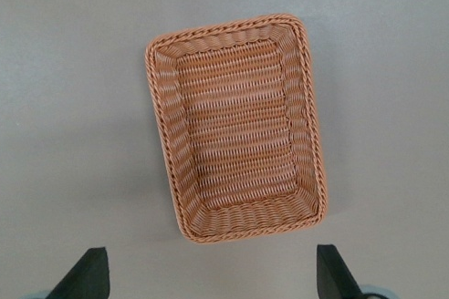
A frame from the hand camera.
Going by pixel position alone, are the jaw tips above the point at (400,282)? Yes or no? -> Yes
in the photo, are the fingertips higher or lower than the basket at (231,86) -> Lower
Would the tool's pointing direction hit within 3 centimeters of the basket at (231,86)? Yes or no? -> No
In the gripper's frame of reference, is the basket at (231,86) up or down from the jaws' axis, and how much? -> Up: 7.2 centimeters
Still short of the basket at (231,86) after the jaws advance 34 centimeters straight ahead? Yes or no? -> Yes
